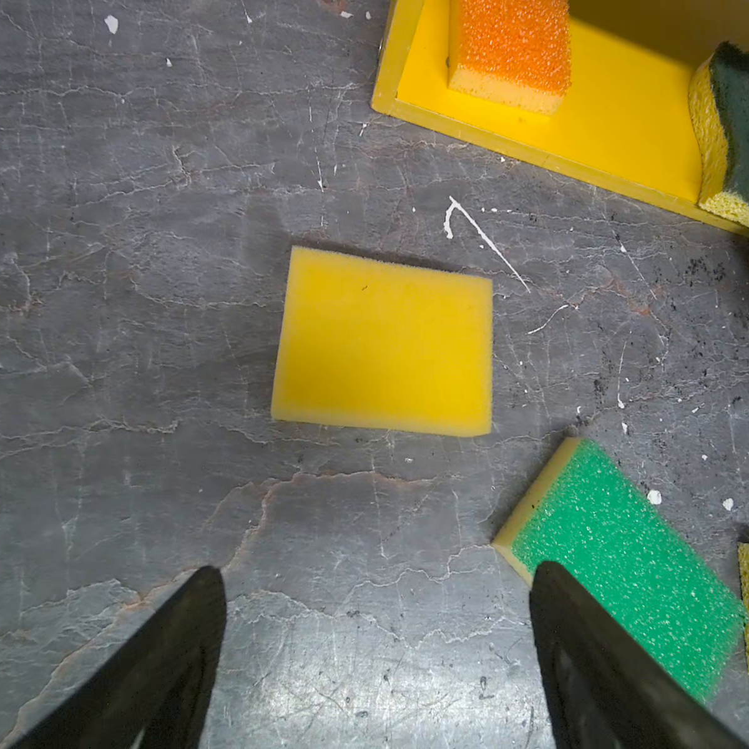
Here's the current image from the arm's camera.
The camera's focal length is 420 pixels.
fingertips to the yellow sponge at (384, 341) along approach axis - 10.9 cm
